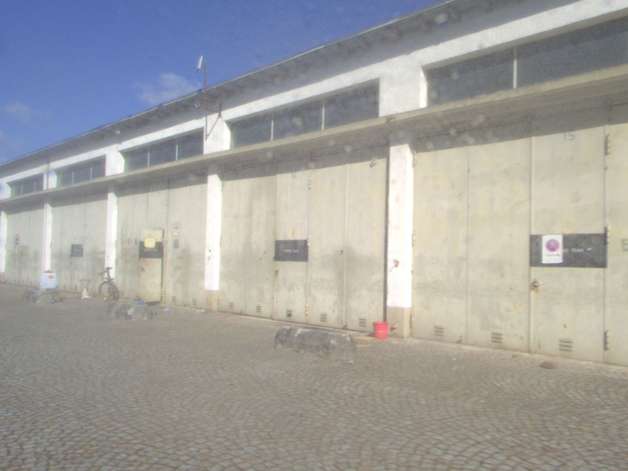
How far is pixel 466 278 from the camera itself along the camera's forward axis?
26.9 feet

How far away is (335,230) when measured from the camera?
10435 millimetres

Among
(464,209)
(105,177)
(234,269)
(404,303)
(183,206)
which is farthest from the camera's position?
(105,177)

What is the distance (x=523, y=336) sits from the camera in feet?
24.5

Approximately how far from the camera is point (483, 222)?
8068mm

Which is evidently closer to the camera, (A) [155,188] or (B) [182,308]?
(B) [182,308]

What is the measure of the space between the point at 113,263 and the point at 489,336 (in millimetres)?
13628

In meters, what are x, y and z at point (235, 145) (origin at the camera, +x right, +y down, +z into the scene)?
(-2.08, -2.32, 13.54)

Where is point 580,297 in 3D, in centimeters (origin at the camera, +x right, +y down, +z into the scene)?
(386, 86, 693)

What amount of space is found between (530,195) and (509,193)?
1.17 ft

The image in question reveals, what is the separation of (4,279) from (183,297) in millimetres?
16326

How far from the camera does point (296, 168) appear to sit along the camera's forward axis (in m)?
11.4

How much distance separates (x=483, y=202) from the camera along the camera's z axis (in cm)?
808

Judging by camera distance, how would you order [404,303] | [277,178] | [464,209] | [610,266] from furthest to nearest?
[277,178] → [404,303] → [464,209] → [610,266]

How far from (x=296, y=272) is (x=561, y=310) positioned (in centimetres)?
574

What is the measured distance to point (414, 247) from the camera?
355 inches

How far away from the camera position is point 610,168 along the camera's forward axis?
265 inches

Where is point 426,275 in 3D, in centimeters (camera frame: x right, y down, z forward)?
(202, 68, 877)

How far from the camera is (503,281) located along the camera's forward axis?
7751 mm

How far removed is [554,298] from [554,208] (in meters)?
1.30

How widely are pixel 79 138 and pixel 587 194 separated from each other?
17569 mm

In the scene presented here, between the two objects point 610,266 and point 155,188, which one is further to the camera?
point 155,188
